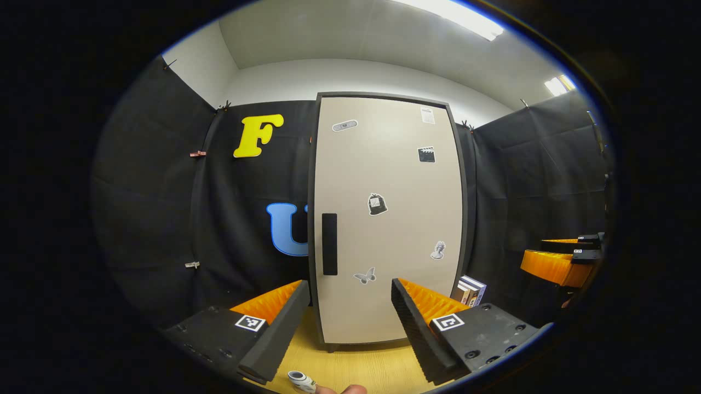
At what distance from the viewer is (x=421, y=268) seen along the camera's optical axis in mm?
325

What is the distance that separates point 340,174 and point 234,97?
4.469ft

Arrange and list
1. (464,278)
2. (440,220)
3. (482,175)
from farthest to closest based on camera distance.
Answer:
(482,175), (464,278), (440,220)

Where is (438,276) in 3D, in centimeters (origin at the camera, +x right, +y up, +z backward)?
(20.3, -19.8, -32.4)

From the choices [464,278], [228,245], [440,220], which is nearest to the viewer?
[440,220]

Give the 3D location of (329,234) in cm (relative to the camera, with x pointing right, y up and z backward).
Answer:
(-3.7, -7.9, -33.4)

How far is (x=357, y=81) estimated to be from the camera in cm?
101.4

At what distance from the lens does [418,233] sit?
0.33 meters

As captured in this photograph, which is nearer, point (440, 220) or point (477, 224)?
point (440, 220)

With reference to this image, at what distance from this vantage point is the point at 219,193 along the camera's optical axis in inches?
31.01

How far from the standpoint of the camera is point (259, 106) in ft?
2.97

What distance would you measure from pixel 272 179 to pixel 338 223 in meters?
0.66

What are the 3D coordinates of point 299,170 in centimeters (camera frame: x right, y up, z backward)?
(-25.5, 16.7, -86.6)

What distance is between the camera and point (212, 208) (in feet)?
2.56

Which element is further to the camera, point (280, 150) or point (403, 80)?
point (403, 80)

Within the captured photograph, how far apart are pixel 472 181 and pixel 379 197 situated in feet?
3.33

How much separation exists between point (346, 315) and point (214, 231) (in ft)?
2.94

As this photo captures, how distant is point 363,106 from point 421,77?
1317 millimetres

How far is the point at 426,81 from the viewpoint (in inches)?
41.40

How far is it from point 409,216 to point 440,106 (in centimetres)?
35.1

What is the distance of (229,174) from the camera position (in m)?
0.82

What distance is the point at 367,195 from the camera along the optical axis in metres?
0.34

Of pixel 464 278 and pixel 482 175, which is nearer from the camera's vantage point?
pixel 464 278
